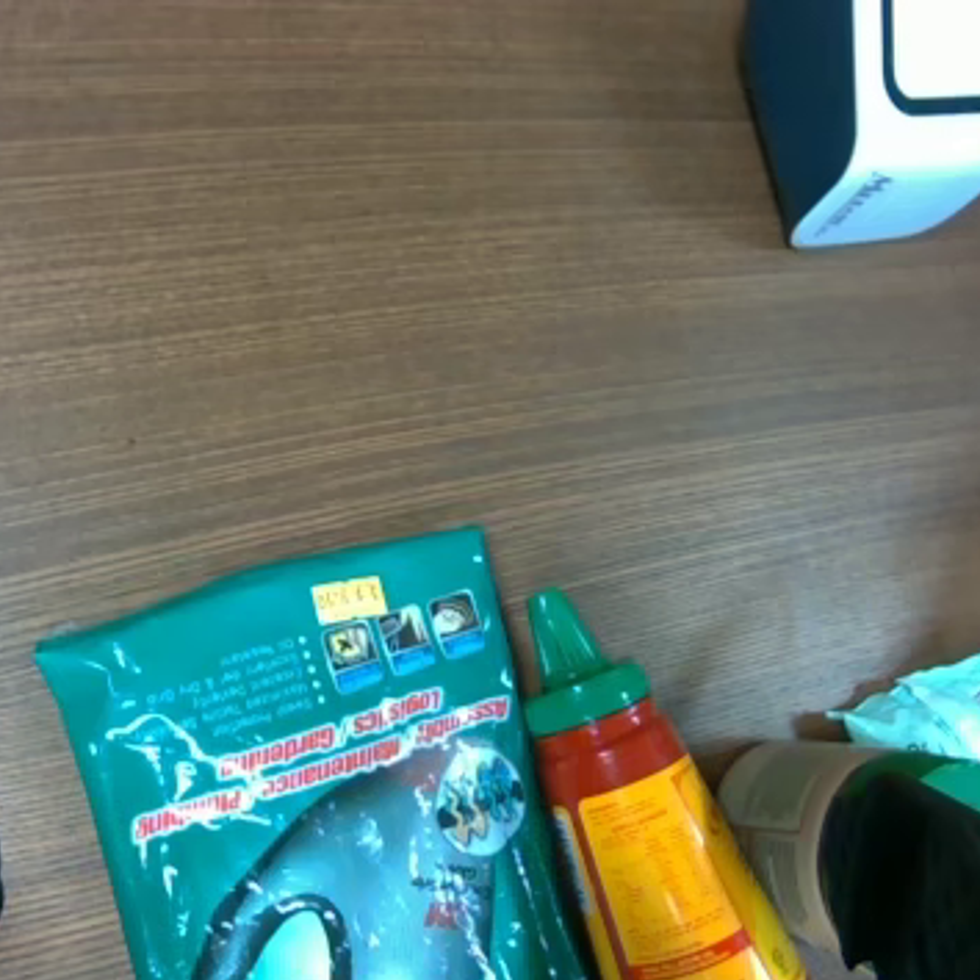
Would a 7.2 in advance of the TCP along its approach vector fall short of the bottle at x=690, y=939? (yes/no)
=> No
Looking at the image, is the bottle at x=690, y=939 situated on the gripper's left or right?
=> right
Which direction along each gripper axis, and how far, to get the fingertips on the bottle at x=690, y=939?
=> Right 3.0 in; down 5.9 in; forward 4.0 in
